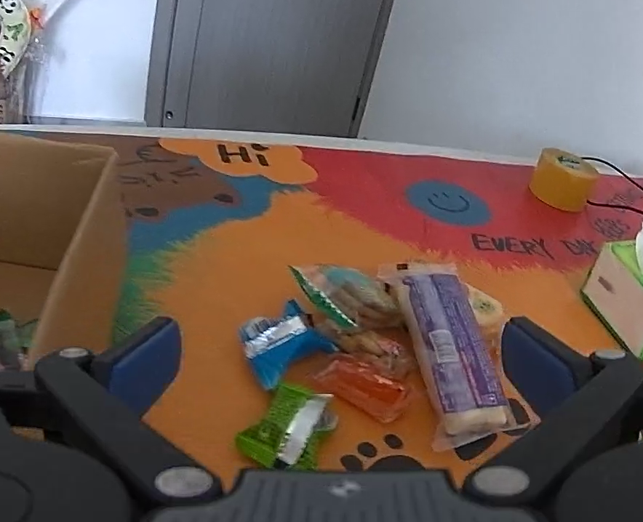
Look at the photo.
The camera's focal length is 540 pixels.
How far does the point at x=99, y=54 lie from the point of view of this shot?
167.4 cm.
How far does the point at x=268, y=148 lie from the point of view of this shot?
56.1 cm.
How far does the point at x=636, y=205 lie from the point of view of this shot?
66.8 cm.
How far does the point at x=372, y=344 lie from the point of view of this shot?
33.3 cm.
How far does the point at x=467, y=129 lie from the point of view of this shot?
142.8 cm.
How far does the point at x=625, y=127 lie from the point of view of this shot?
91.4 cm.
